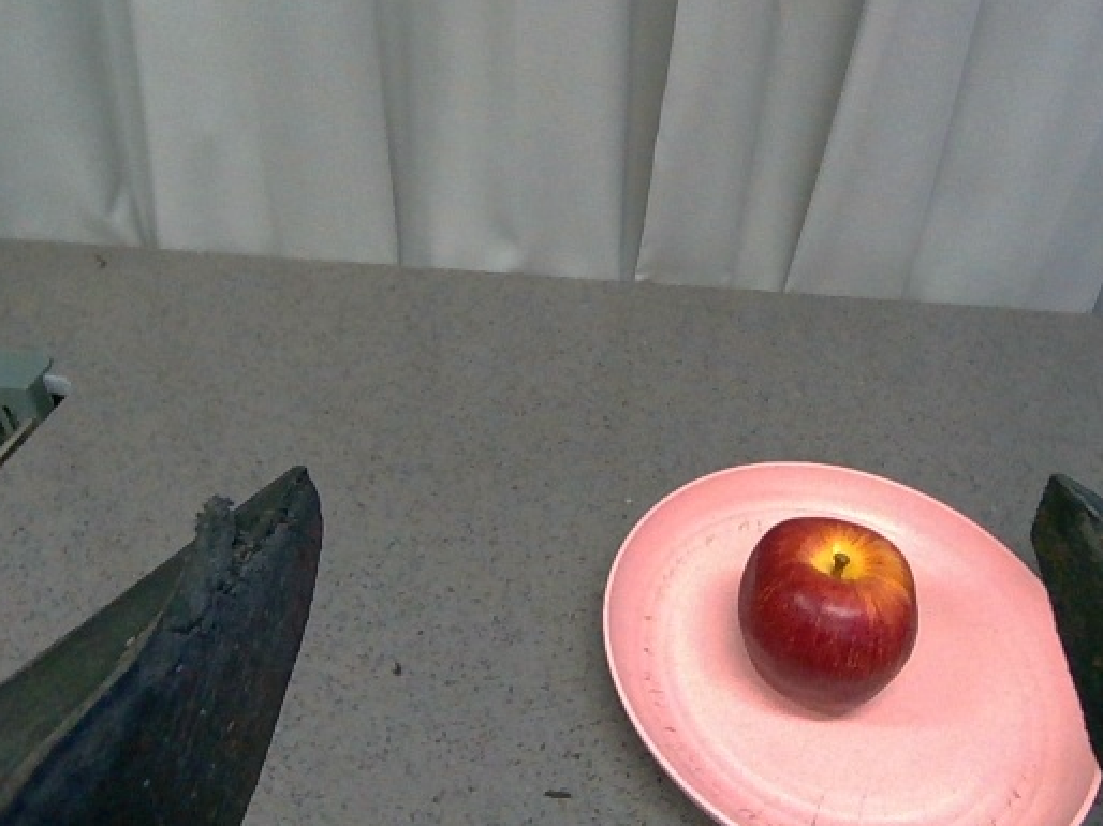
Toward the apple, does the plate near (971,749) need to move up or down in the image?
up
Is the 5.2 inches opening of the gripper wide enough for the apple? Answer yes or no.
yes
